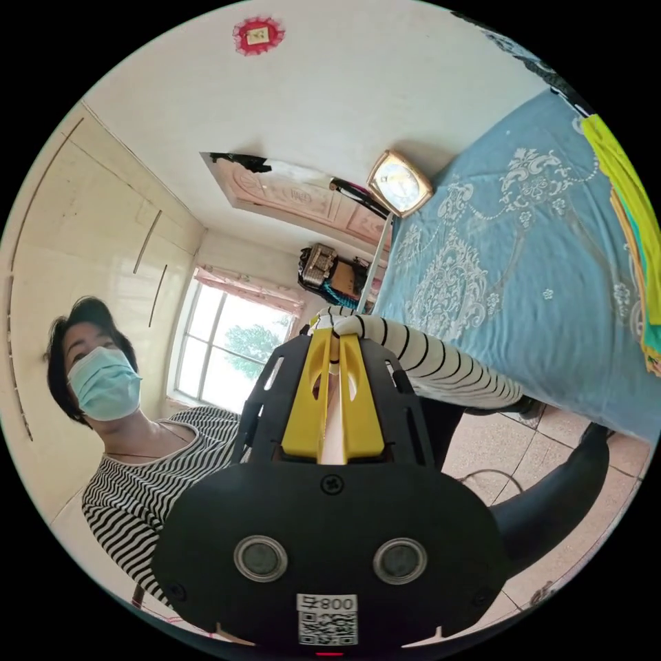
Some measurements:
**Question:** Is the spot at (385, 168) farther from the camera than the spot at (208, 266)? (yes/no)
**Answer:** No.

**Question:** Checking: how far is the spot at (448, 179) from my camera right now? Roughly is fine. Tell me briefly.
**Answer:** The spot at (448, 179) sits about 78 centimetres away.

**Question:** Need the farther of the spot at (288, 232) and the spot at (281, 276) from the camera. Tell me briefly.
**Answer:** The spot at (281, 276) is more distant.

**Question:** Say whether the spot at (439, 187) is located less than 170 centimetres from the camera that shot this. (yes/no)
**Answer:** Yes.

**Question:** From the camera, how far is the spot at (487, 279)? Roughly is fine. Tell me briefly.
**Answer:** It's roughly 48 centimetres from the lens.

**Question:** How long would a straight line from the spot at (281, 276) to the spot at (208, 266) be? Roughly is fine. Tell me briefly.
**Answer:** Straight line: 160 centimetres.

